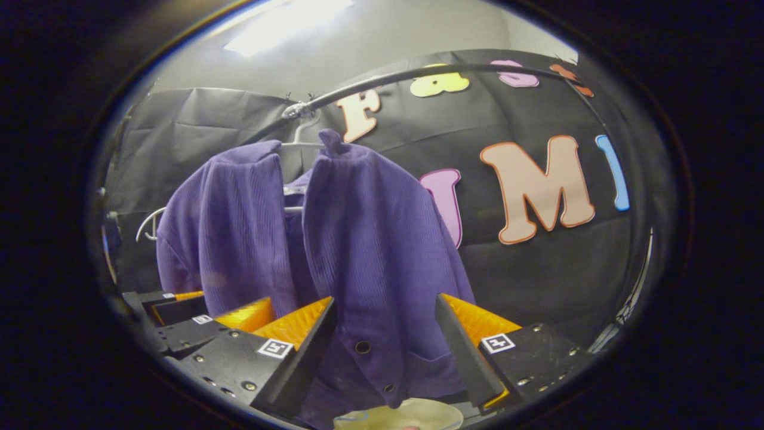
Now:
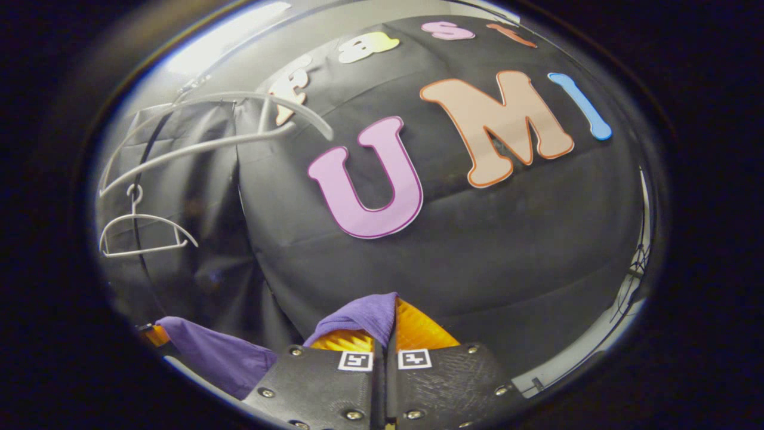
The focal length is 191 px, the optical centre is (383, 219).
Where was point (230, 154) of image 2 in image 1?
[294, 158]
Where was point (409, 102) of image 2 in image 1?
[469, 157]
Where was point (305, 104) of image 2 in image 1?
[374, 131]
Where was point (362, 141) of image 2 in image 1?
[422, 183]
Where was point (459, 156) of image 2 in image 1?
[497, 215]
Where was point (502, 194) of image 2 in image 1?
[521, 250]
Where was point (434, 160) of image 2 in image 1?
[478, 214]
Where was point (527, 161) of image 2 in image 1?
[549, 227]
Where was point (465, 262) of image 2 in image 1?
[479, 295]
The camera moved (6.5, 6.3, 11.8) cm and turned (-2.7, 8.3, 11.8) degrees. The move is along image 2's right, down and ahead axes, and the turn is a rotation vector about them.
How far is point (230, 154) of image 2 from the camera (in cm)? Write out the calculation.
Match in image 1: (294, 158)
Lens distortion: too large to triangulate
Depth ≈ 55.7 cm
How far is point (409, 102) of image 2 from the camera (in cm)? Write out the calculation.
Match in image 1: (469, 157)
Lens distortion: too large to triangulate
Depth ≈ 39.2 cm
